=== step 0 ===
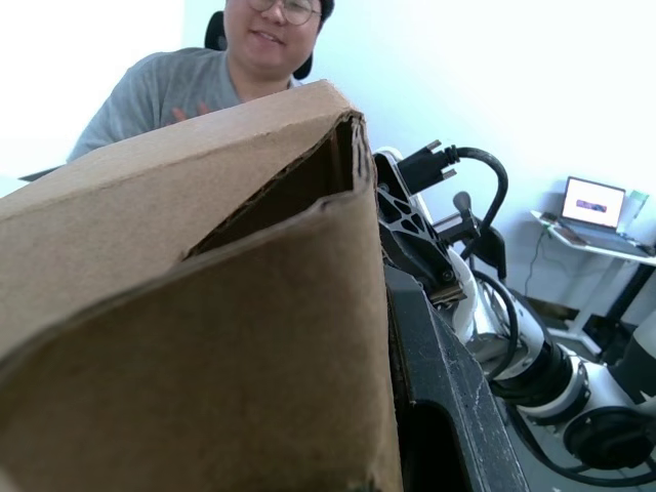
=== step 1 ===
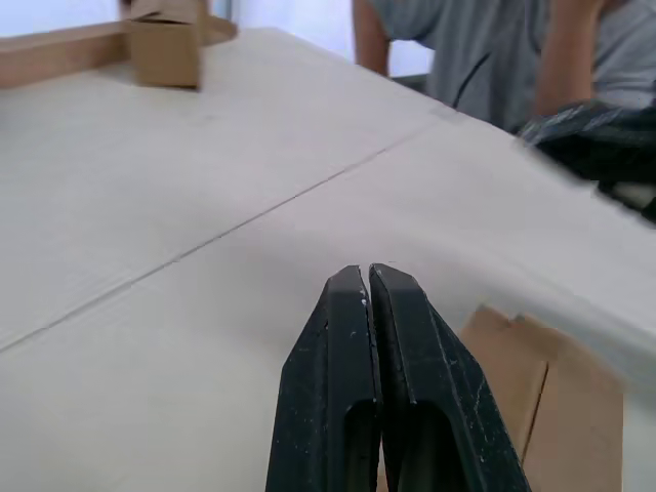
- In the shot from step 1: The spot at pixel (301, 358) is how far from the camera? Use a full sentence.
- The camera sees the spot at pixel (301, 358) at a depth of 6.6 cm.
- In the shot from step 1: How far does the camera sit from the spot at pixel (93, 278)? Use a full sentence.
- From the lens, the spot at pixel (93, 278) is about 22.9 cm away.
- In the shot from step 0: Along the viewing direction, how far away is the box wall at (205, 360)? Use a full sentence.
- Along the camera's viewing axis, the box wall at (205, 360) is 5.5 cm out.
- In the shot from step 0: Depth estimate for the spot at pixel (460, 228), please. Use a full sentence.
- Looking through the camera, the spot at pixel (460, 228) is about 20.6 cm away.
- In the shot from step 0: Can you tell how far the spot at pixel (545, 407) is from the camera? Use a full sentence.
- The spot at pixel (545, 407) has a depth from the camera of 30.7 cm.
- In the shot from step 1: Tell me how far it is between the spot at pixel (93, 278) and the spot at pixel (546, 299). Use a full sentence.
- A string stretched from the spot at pixel (93, 278) to the spot at pixel (546, 299) would measure 30.0 cm.
